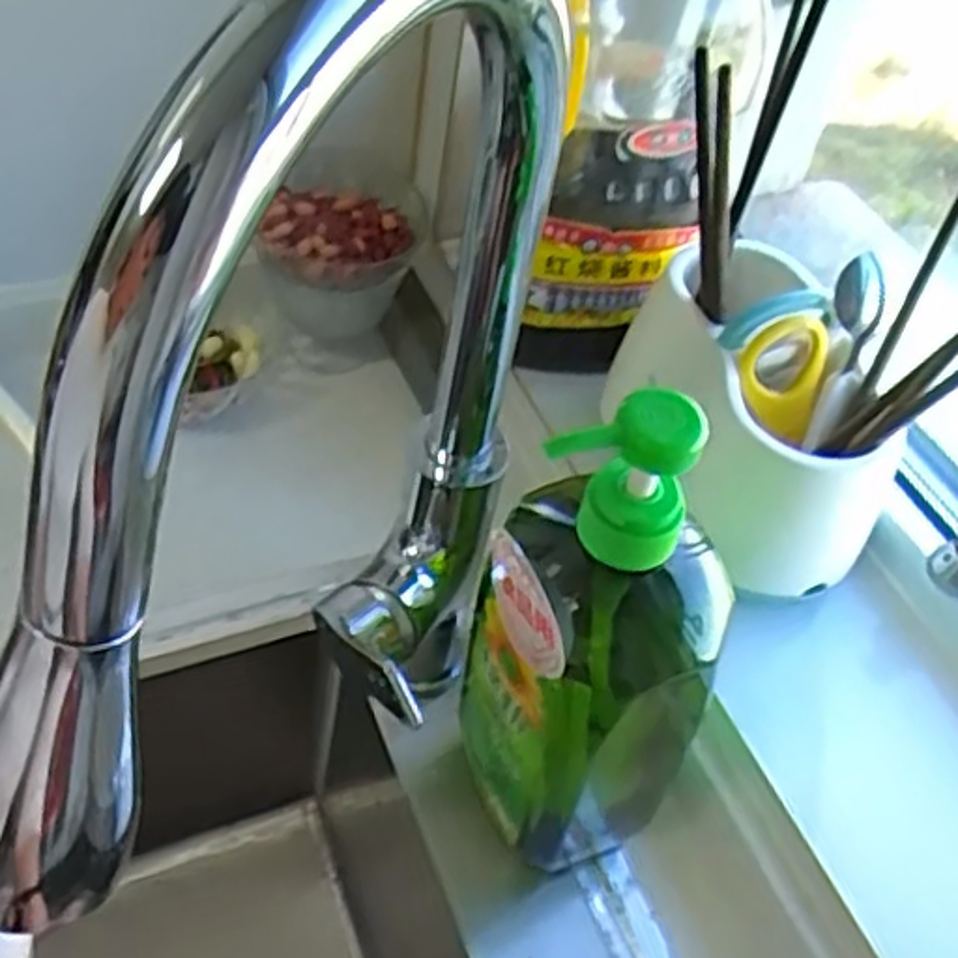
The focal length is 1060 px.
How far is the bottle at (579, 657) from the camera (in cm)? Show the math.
Edge pixels: (661, 389), (533, 868)
Physical size ≈ 20.6 cm
Apparent size = sqrt((661 - 533)^2 + (868 - 389)^2) = 496 px
Distance from the camera = focal length * physical size / apparent size = 1060 * 20.6 / 496 = 44.0 cm
